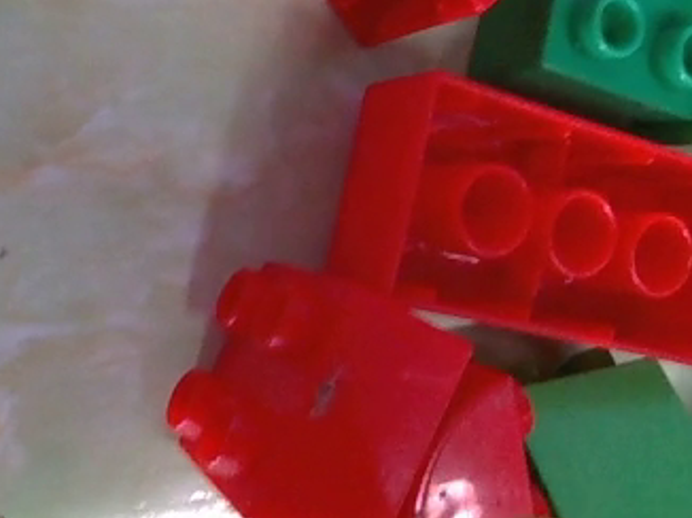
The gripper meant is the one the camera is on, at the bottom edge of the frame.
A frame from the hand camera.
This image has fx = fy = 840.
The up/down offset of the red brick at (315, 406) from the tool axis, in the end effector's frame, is 6 mm up.
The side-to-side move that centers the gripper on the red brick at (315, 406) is 8 mm right.
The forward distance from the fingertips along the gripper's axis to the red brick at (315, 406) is 10 mm.
